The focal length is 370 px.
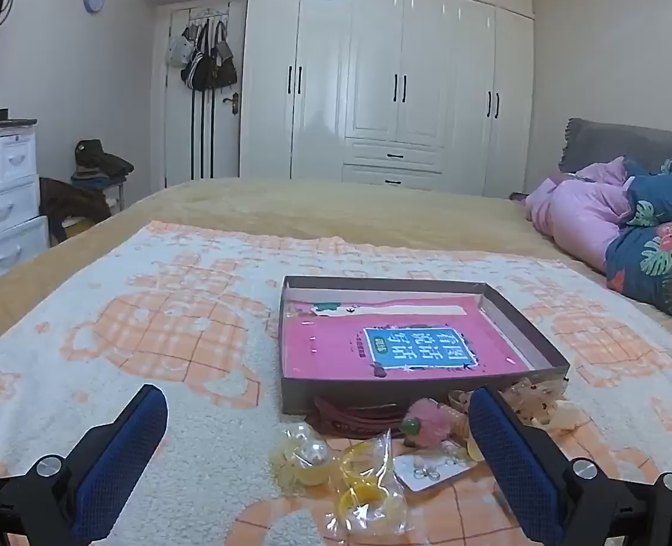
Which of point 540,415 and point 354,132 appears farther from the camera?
point 354,132

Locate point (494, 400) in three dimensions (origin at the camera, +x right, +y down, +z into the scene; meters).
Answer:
(0.046, 0.036, 0.096)

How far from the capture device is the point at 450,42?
242.0 cm

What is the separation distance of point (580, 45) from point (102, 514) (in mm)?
3031

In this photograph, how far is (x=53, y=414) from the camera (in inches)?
9.19

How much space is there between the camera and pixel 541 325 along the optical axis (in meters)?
0.49

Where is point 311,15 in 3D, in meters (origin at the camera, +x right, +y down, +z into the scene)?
(-0.152, -1.958, 2.315)

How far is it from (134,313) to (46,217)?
135.0cm

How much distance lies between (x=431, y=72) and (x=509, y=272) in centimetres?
240.8

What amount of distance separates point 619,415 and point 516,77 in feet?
10.15

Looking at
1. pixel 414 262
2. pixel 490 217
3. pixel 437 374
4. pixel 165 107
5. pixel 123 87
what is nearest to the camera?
pixel 437 374

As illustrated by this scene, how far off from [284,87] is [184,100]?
109.1 cm

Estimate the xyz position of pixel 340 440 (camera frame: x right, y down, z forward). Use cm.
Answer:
(0.4, 13.1, 27.0)

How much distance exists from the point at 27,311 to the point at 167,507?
38.0 cm

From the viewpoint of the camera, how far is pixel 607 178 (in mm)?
1370

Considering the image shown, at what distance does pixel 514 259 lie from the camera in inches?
31.55

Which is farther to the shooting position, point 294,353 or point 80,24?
point 80,24

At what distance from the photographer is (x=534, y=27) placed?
2333 millimetres

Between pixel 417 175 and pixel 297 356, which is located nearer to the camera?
pixel 297 356

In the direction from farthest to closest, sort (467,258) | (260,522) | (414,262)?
(467,258) → (414,262) → (260,522)

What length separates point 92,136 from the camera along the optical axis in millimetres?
2062

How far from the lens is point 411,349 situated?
0.41 metres

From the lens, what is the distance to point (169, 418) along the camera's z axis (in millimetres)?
264
